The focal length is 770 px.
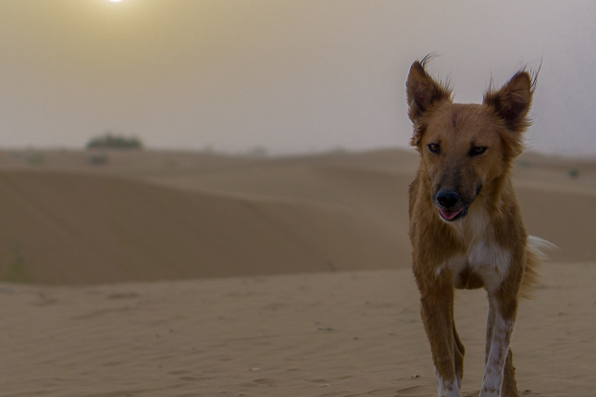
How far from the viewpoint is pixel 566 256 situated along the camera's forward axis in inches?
1022

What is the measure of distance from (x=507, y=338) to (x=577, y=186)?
119ft

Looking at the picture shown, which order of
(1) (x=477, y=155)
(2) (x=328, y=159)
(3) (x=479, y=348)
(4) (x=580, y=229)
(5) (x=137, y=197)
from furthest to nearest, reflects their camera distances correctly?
(2) (x=328, y=159), (4) (x=580, y=229), (5) (x=137, y=197), (3) (x=479, y=348), (1) (x=477, y=155)

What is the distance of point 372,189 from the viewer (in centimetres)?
3316

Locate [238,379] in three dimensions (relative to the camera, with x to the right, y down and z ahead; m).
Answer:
(-0.49, 1.48, 6.41)

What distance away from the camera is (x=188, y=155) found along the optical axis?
4809cm

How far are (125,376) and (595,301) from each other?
18.4 ft

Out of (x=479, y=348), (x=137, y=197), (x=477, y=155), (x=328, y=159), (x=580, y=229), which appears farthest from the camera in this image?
(x=328, y=159)

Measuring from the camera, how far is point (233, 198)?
23.5m

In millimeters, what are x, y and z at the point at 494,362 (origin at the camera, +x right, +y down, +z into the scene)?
(1018, 845, 4050)

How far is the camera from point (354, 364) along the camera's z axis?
684 cm

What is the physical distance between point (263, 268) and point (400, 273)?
6366 millimetres

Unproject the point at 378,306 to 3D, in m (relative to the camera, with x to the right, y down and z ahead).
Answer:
(1.03, 1.39, 10.05)

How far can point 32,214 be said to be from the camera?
18904mm

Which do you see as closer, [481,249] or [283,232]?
[481,249]

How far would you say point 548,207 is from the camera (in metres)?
30.2

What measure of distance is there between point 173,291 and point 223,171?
80.3 ft

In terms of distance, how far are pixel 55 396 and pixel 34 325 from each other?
353 centimetres

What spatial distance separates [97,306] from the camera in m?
10.8

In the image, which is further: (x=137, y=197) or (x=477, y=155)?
(x=137, y=197)

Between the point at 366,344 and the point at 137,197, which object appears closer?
the point at 366,344

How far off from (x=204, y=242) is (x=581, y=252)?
13.9 m

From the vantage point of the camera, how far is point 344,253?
22480 millimetres
